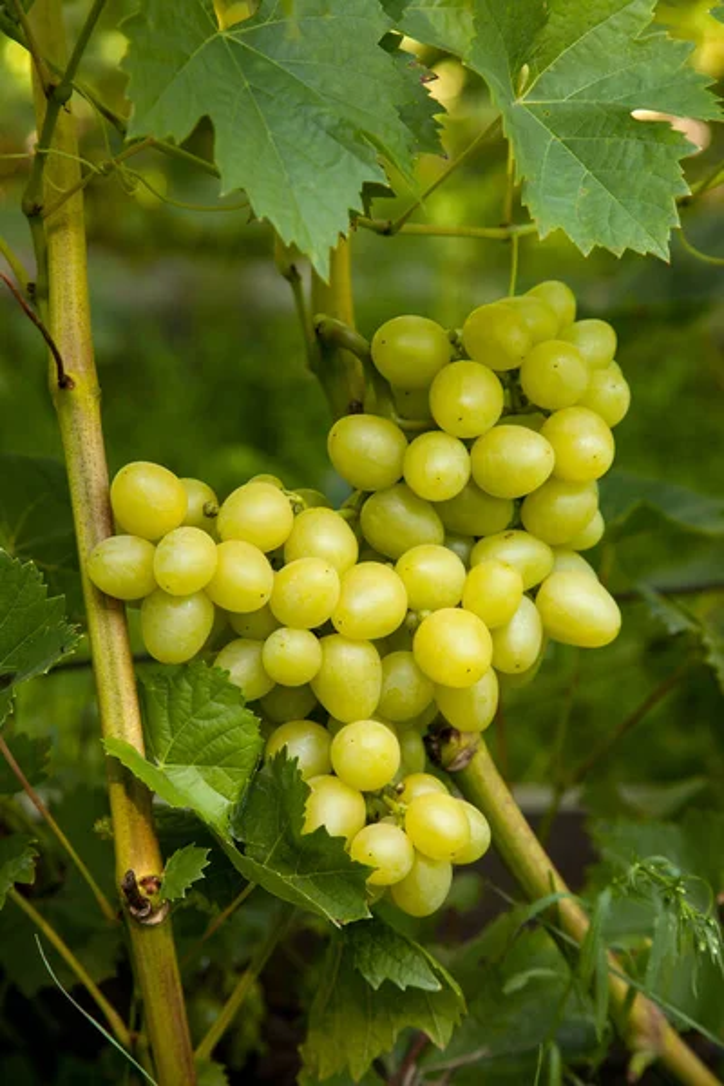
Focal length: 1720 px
[INFO] breadth of the grape cluster: 6.0 in
[INFO] the single round grape located at 348,677 breadth: 0.7 in
[INFO] the yellow-green grape located at 399,522 width (real): 0.8 in
[INFO] the grape cluster depth estimate: 18.8 in
